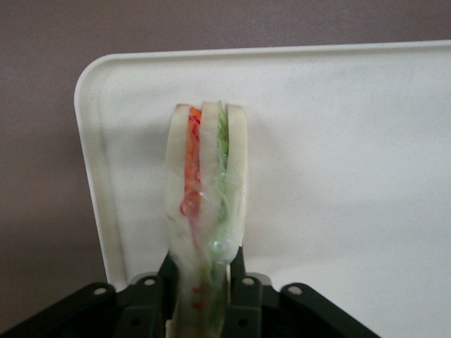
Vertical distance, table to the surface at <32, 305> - 0.0 inches
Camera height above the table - 7.9 inches
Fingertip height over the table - 2.3 inches
